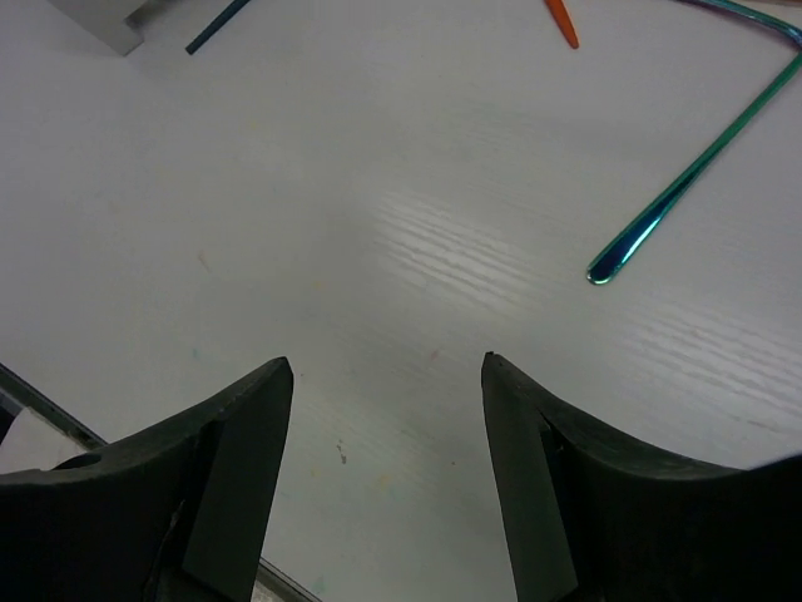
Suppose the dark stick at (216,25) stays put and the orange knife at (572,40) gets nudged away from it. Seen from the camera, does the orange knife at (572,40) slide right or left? Right.
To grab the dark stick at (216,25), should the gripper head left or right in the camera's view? Left.
